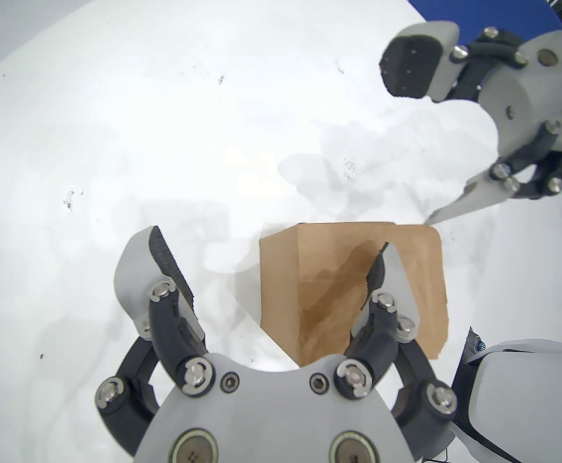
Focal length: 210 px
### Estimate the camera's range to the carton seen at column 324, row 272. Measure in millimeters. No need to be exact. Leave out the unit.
121

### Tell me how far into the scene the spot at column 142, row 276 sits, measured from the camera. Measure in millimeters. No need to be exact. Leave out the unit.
76

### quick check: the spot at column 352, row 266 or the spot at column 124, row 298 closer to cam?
spot at column 124, row 298

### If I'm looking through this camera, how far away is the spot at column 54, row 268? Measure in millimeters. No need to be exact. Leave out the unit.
143

